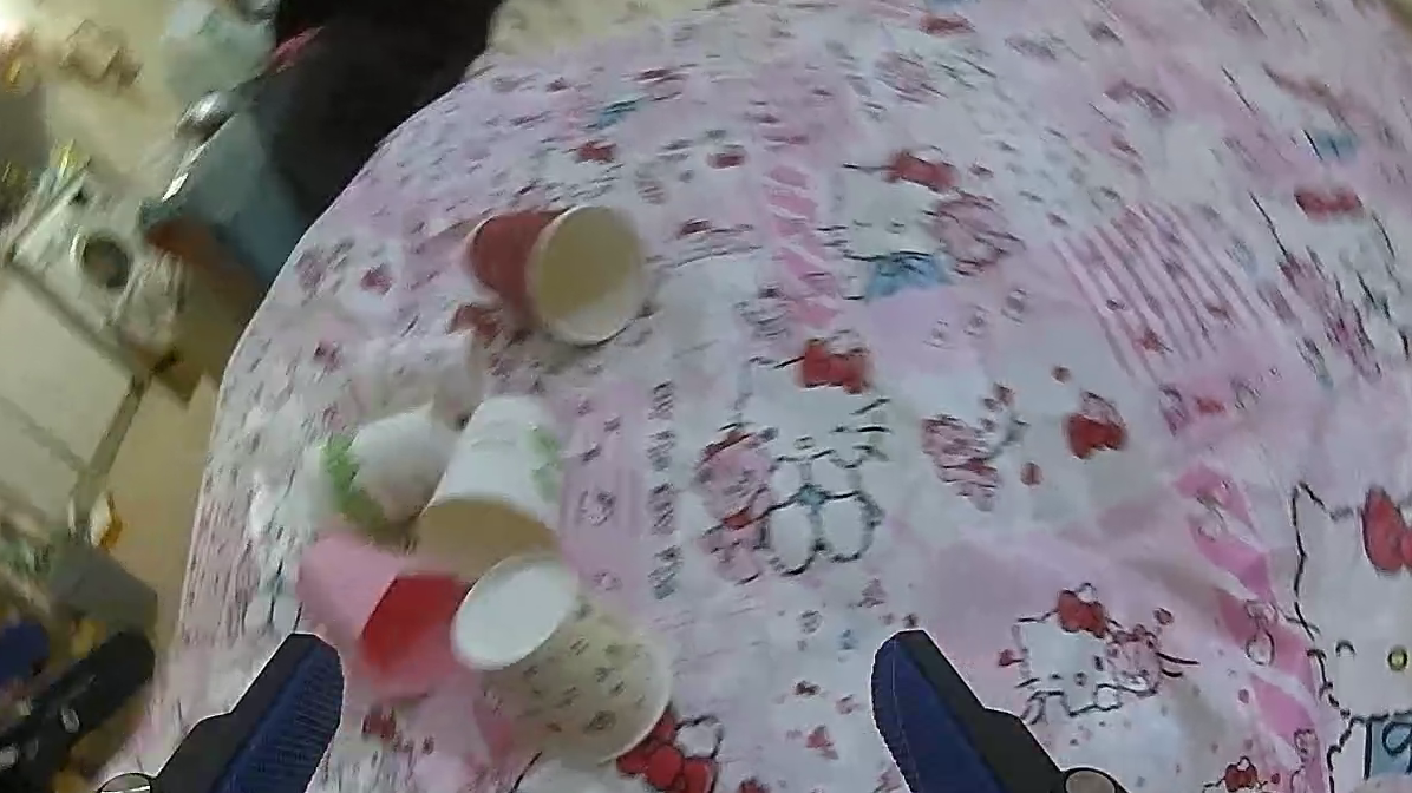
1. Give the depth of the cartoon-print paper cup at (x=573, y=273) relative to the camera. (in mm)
About 431 mm.
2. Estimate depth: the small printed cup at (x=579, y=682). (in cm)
About 25.9 cm.
